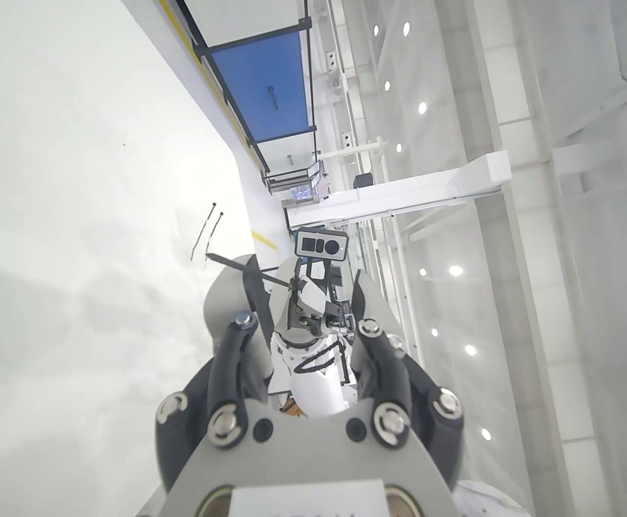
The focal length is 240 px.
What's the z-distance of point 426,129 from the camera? About 139.1 in.
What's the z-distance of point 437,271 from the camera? About 156.5 in.
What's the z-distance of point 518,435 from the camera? About 109.3 in.
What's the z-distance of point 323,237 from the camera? About 11.5 in.
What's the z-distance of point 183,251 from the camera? About 13.0 in.
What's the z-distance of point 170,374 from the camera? About 10.1 in.
